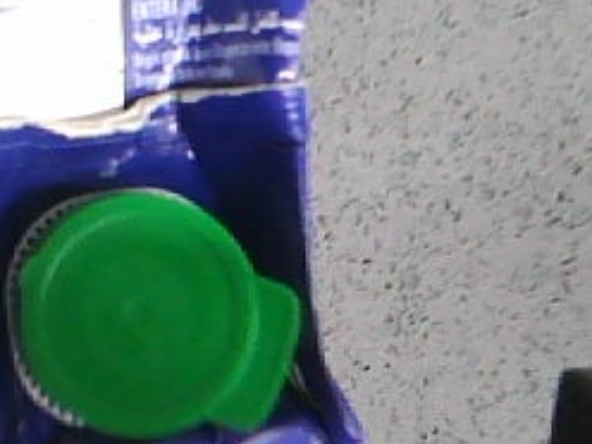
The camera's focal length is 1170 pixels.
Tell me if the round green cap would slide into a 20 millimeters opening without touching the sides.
nope

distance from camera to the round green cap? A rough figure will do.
about 156 millimeters

